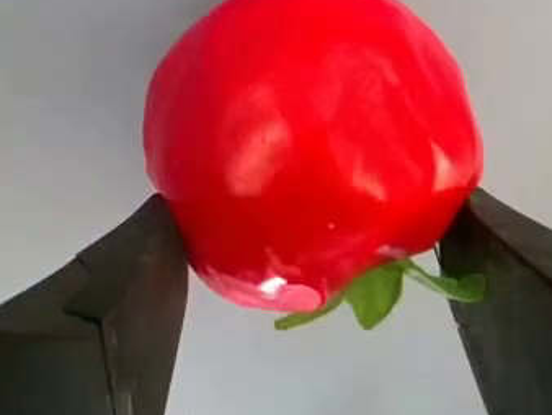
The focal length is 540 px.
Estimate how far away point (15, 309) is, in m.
0.063
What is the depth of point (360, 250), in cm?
8.4
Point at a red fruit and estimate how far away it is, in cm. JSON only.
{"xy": [309, 139], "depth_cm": 8.1}
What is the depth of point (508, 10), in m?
0.149
